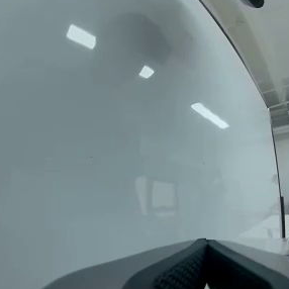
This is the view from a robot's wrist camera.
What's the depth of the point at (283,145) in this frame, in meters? 2.801
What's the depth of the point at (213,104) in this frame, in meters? 0.280
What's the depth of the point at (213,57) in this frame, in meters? 0.333
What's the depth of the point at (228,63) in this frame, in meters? 0.393
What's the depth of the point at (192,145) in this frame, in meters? 0.213
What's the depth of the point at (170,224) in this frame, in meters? 0.159
